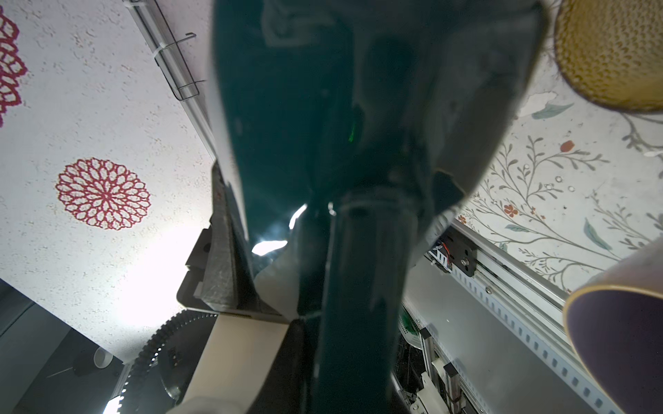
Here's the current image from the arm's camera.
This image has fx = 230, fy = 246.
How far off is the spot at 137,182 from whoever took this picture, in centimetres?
55.7 centimetres.
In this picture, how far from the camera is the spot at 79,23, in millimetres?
425 millimetres.
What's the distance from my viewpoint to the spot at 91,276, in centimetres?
61.2 centimetres.
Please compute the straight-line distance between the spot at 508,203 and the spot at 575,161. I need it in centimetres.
8.7 centimetres.
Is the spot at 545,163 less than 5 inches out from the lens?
No.
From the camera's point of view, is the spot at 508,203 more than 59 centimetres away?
No.
